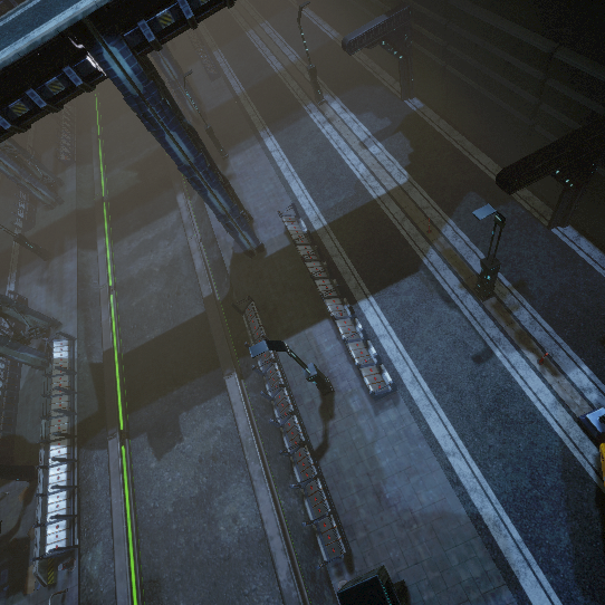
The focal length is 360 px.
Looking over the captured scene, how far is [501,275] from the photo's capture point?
49.2ft

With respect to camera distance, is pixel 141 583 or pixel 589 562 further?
pixel 141 583

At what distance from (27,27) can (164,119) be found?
4.25 m

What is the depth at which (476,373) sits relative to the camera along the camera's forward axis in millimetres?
13616

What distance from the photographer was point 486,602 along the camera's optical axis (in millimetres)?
10765

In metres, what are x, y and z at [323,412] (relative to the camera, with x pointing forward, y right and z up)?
(14.69, 0.83, -4.47)

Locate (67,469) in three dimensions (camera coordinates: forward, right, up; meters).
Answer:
(16.83, -11.08, -7.85)

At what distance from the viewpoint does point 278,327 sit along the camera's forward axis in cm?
1716

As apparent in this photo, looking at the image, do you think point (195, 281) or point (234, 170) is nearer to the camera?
point (195, 281)

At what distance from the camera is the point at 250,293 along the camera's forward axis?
61.1 feet

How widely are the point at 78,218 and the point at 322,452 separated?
84.2 ft

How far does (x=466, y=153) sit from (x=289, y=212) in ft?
31.9

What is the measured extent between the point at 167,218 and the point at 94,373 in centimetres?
1152

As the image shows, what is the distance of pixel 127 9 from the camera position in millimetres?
9725

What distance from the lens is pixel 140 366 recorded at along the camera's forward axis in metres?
20.0

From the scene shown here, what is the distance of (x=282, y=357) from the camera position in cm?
1636

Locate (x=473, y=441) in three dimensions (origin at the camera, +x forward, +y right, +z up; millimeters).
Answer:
(12656, 5961, -4832)

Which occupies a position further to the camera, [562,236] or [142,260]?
[142,260]

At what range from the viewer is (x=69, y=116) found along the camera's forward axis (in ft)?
114

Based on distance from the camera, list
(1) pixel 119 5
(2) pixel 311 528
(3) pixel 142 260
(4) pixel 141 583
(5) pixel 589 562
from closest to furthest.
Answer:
(1) pixel 119 5 → (5) pixel 589 562 → (2) pixel 311 528 → (4) pixel 141 583 → (3) pixel 142 260

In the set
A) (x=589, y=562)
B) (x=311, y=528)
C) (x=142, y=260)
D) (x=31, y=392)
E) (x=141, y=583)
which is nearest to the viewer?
(x=589, y=562)

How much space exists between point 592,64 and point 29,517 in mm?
28293

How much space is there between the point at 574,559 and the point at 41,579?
19.3 meters
